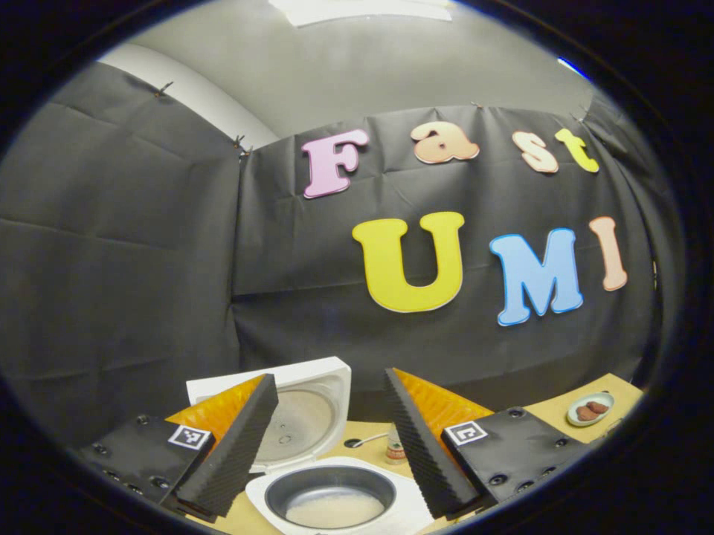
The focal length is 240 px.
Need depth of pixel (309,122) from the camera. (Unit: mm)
2377 mm

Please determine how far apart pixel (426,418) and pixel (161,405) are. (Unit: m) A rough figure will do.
0.81 m

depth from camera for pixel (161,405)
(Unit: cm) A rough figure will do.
41 cm

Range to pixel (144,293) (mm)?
488 mm

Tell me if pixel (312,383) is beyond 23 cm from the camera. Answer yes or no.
yes

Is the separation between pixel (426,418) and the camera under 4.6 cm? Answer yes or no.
no

